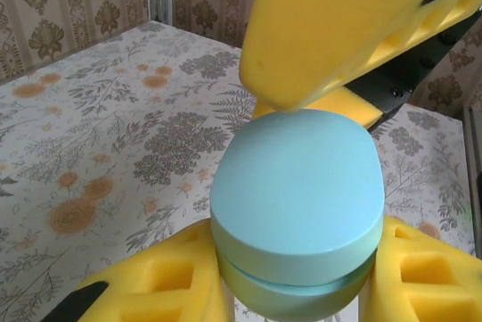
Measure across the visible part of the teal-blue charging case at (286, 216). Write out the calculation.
Real size ≈ 3.4 cm
Opposite edges: (211, 216), (382, 216)
Apparent size = 382 − 211 = 171 px
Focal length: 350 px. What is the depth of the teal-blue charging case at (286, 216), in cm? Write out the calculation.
Depth = focal length × real size / apparent size = 350 × 3.4 / 171 = 7.0 cm
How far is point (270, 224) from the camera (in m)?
0.07
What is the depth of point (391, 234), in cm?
7.8
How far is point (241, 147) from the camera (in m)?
0.08
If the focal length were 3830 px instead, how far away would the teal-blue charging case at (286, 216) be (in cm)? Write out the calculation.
Depth = focal length × real size / apparent size = 3830 × 3.4 / 171 = 76.2 cm
